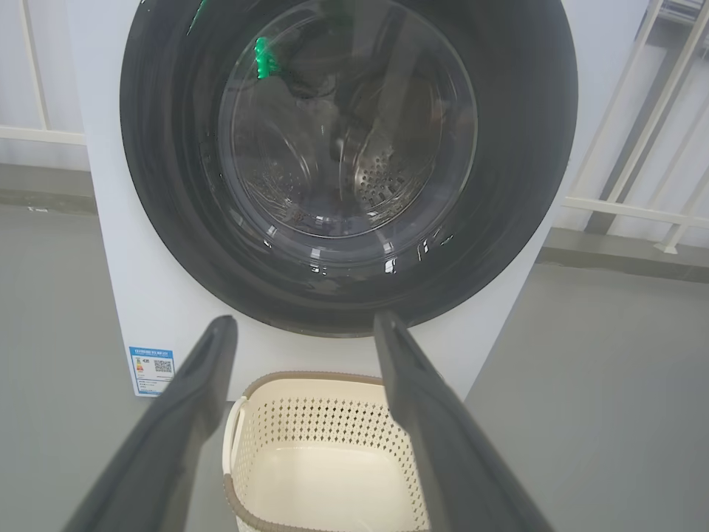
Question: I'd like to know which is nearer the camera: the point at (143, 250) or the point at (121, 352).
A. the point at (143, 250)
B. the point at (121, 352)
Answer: A. the point at (143, 250)

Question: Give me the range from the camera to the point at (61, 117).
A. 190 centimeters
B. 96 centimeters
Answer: B. 96 centimeters

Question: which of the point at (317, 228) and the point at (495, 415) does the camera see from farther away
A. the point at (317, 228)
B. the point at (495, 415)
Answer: B. the point at (495, 415)

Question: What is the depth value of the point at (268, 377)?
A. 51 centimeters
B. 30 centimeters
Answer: A. 51 centimeters

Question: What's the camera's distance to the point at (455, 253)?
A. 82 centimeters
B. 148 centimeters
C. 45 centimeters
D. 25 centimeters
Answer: C. 45 centimeters

